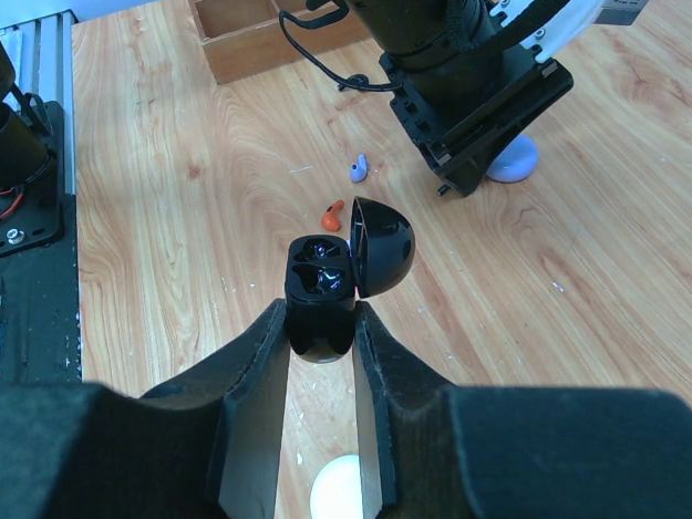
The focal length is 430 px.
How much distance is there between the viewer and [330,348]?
4.99 inches

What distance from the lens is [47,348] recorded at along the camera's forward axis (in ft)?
1.078

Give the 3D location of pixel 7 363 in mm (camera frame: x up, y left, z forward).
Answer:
(-80, 259, 323)

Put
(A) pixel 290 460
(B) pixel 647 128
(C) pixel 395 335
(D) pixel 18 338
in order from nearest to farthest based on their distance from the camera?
(A) pixel 290 460
(C) pixel 395 335
(D) pixel 18 338
(B) pixel 647 128

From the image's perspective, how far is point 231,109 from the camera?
0.451 m

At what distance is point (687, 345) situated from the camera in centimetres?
28.7

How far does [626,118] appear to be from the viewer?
0.394 metres

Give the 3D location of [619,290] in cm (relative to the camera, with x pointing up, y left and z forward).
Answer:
(-2.2, -19.8, 31.1)

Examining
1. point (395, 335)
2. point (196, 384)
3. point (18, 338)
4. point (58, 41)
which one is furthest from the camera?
point (58, 41)

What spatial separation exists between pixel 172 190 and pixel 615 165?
39.6cm

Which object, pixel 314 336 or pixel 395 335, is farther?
pixel 395 335

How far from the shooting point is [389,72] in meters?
0.299

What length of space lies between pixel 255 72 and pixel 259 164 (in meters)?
0.139

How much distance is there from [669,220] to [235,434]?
0.386m

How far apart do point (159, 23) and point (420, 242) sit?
0.470 meters

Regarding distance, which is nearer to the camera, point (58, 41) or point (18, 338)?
point (18, 338)

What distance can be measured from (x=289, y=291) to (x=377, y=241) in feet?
0.093

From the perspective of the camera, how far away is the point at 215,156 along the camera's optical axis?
41.8cm

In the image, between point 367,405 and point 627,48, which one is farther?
point 627,48

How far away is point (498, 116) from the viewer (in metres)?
0.276

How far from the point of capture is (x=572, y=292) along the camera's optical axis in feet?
1.028

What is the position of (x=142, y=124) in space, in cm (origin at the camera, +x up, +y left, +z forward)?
(14.4, 21.8, 45.3)

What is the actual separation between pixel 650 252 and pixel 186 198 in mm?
386
